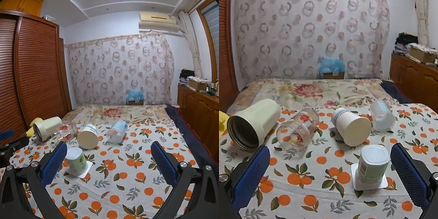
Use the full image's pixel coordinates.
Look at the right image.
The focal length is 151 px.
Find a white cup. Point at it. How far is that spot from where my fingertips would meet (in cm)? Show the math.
Where the fingertips would meet: at (330, 142), depth ≈ 13.1 cm
White cup: at (352, 126), depth ≈ 30.1 cm
Forward = object depth - fingertip depth = 30.1 - 13.1 = 17.0 cm
Right of the fingertips ≈ 4.4 cm
Down from the fingertips ≈ 1.3 cm
Distance = √(forward² + right² + down²) = √(17.0² + 4.4² + 1.3²) = 17.6 cm
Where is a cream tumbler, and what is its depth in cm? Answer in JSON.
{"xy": [254, 123], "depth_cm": 26.9}
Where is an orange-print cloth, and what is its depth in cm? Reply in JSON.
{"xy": [321, 213], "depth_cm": 18.4}
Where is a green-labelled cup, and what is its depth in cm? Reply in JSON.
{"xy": [373, 164], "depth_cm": 20.5}
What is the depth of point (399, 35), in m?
2.05
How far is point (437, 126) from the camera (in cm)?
38.3
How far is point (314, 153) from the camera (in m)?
0.30
